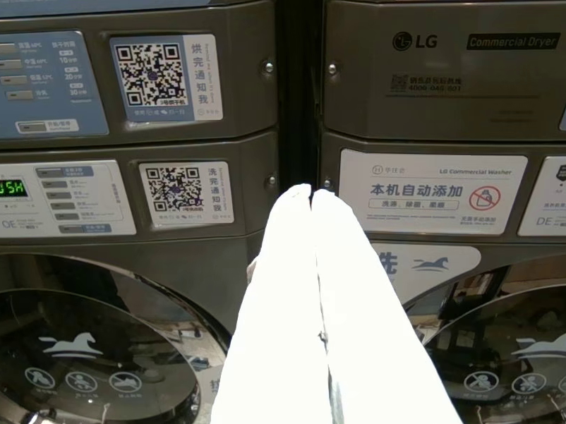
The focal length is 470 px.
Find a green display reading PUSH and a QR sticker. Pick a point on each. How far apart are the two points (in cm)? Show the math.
Green display reading PUSH: at (2, 188), depth ~ 54.9 cm
QR sticker: at (187, 187), depth ~ 54.9 cm
Offset in the image plane ~ 21.8 cm
Depth offset = 54.9 - 54.9 = 0.0 cm
Total distance = sqrt(offset in the image plane**2 + depth offset**2) = sqrt(21.8**2 + 0.0**2) = 21.8 cm
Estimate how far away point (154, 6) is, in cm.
41.9
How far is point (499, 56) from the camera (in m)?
0.425
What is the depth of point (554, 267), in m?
0.593
